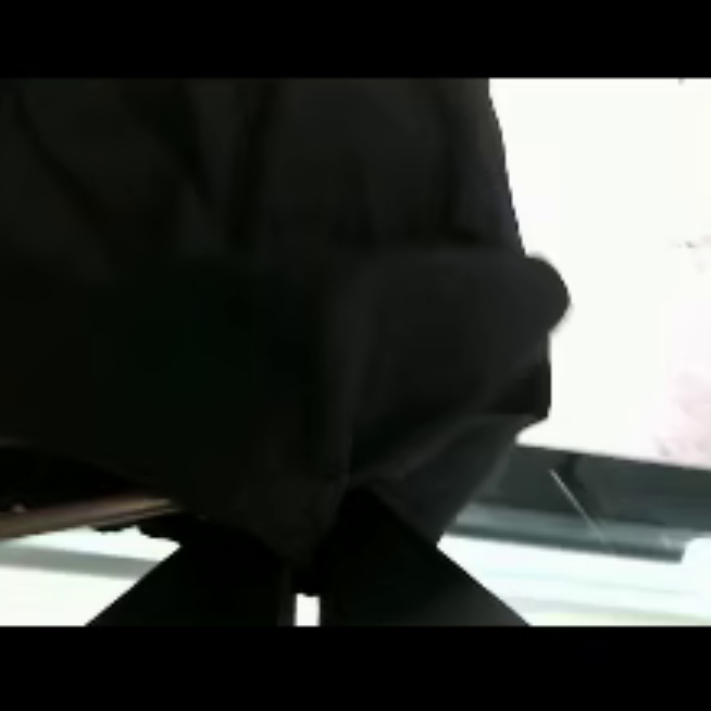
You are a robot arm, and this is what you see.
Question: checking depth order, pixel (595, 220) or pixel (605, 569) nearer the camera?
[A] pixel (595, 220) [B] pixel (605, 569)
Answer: [A] pixel (595, 220)

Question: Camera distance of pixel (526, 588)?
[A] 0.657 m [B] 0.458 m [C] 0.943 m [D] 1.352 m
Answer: [B] 0.458 m

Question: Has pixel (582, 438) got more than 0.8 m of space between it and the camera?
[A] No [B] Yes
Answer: [A] No

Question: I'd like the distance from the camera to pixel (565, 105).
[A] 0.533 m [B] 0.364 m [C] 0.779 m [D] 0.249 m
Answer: [B] 0.364 m

